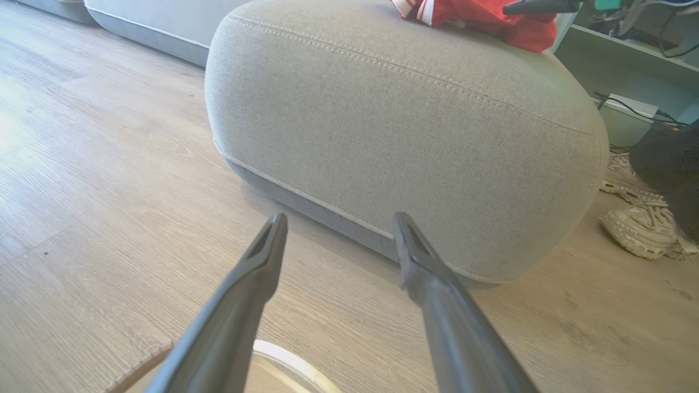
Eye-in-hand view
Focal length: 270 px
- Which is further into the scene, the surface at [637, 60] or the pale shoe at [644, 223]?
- the surface at [637, 60]
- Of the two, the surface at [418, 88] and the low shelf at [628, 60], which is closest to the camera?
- the surface at [418, 88]
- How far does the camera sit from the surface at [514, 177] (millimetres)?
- around 283mm
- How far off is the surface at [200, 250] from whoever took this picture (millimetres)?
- around 460mm
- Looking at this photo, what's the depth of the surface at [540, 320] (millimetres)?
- around 476mm
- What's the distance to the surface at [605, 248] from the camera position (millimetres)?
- around 668mm
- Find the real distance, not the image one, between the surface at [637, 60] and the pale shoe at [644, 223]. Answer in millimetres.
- around 995mm
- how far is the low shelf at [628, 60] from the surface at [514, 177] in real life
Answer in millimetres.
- around 1531mm
